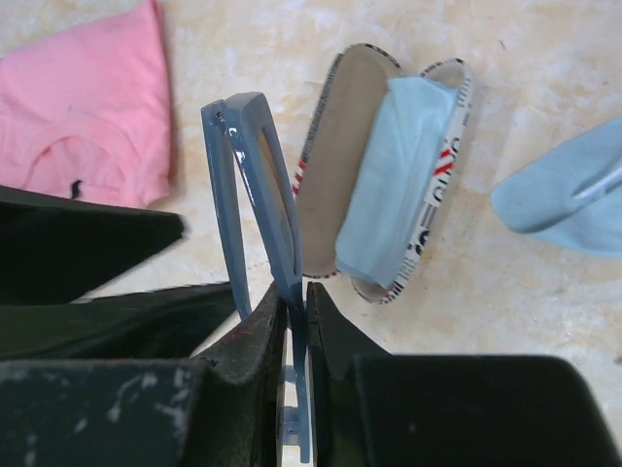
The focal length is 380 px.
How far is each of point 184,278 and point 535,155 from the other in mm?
292

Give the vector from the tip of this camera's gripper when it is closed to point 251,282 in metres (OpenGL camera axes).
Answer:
(-0.046, -0.018, -0.168)

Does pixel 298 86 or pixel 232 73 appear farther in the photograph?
pixel 232 73

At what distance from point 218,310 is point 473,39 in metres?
0.252

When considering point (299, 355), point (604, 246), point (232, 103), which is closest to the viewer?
point (232, 103)

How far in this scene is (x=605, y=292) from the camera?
229 mm

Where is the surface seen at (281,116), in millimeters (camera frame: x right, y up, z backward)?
(-24, 99, -312)

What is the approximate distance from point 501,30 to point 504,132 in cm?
7.1

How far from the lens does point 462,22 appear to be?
0.265 metres

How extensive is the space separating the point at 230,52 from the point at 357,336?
0.315 metres

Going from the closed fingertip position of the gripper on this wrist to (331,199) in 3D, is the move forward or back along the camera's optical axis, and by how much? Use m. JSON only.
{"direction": "forward", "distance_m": 0.120}

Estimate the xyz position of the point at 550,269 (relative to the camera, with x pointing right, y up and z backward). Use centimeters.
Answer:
(15.3, -2.1, -24.0)

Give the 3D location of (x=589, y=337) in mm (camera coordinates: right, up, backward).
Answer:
(171, -62, -231)

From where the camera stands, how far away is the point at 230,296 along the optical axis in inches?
5.52

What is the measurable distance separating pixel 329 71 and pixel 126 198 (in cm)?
21.2

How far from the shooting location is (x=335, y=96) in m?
0.246

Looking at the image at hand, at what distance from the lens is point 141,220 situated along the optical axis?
0.159 m

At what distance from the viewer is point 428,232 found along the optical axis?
0.737 feet

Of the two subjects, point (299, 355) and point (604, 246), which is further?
point (604, 246)

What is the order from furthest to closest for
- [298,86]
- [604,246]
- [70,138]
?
[70,138]
[298,86]
[604,246]

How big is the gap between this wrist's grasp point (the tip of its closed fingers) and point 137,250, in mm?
76

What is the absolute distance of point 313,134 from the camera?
0.804 feet

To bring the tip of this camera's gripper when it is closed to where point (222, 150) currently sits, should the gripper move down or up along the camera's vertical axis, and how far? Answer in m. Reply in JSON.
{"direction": "up", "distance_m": 0.045}

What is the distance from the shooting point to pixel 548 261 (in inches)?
9.48

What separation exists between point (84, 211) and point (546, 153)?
0.262 m

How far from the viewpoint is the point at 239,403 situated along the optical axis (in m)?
0.047

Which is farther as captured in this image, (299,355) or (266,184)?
(299,355)
